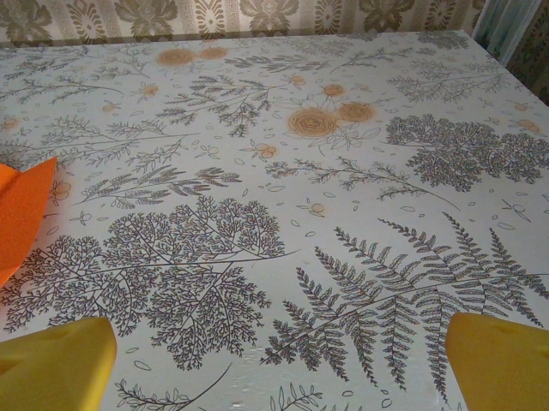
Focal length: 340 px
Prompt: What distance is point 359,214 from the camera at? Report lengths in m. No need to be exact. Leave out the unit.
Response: 0.22

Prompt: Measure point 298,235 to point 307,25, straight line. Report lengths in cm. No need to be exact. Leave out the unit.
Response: 31

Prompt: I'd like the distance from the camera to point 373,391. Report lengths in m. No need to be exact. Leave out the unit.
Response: 0.15

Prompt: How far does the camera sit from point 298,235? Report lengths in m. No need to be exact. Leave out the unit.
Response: 0.20

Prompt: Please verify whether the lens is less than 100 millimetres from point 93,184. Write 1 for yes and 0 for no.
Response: 0

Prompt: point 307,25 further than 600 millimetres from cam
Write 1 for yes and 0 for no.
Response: 0

